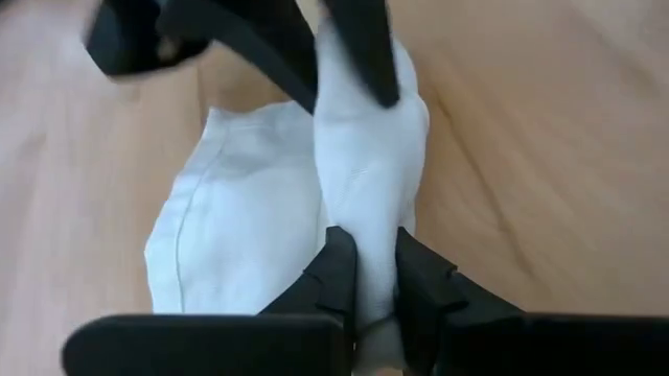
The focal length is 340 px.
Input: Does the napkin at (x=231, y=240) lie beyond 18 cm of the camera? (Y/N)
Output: N
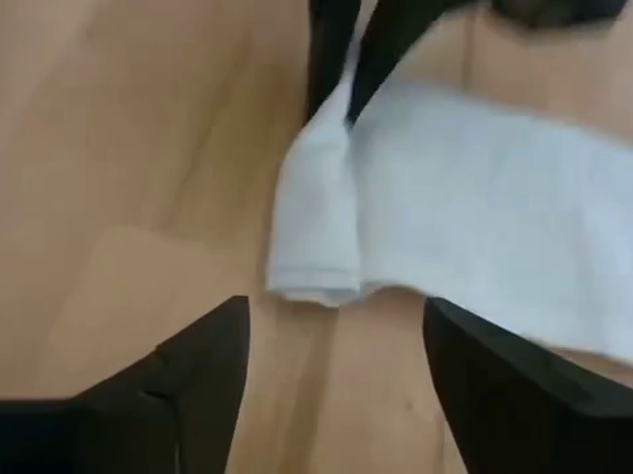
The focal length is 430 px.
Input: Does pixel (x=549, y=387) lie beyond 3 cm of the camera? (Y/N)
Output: Y
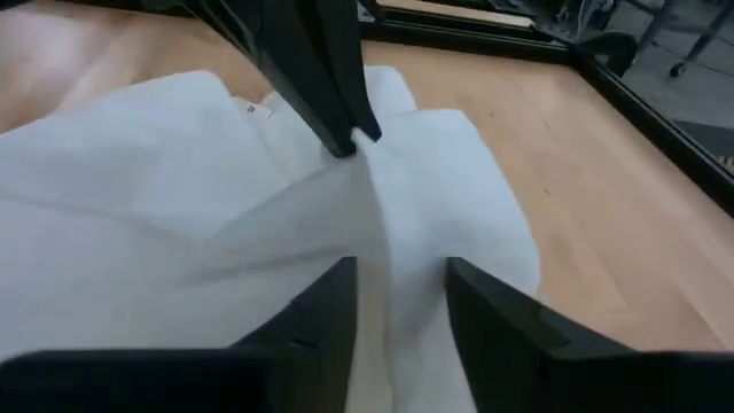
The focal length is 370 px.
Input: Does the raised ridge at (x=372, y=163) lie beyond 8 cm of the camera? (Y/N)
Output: Y
